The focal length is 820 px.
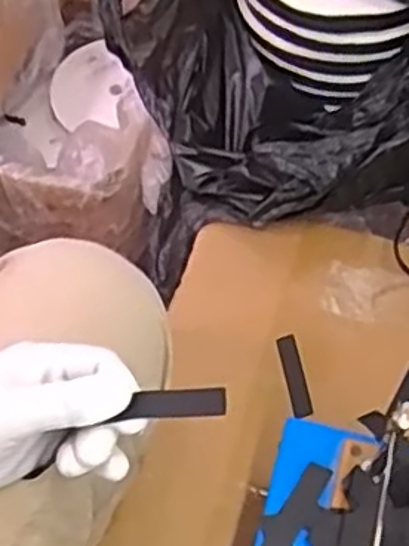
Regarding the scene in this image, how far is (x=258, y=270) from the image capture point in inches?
27.56

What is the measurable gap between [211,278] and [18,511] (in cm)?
30.1

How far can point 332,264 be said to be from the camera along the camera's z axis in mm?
705

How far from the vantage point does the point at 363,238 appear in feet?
2.406

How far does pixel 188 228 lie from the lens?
2.440 ft

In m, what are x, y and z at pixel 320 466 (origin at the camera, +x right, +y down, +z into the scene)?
(0.069, 0.114, 0.475)

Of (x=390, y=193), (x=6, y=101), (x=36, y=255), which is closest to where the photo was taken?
(x=36, y=255)

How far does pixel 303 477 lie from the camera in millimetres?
475

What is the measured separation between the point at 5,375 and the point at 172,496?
0.783 ft

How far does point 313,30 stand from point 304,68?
0.045 m

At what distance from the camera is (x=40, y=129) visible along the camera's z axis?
1.321 meters

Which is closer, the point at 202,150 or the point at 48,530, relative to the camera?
the point at 48,530

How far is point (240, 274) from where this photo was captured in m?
0.700

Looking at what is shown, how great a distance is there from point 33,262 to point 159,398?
16.4 cm

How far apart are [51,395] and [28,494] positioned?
0.089m

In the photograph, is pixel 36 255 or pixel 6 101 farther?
pixel 6 101

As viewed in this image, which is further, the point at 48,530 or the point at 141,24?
the point at 141,24

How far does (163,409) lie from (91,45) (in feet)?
3.514

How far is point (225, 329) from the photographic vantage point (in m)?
0.673

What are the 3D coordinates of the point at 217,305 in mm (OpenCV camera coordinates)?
(10, 28, 686)

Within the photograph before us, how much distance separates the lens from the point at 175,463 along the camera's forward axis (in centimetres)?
60.6

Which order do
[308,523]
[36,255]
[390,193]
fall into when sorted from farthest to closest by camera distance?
[390,193], [36,255], [308,523]

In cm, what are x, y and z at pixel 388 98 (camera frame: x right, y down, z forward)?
(16.7, -15.6, 77.4)
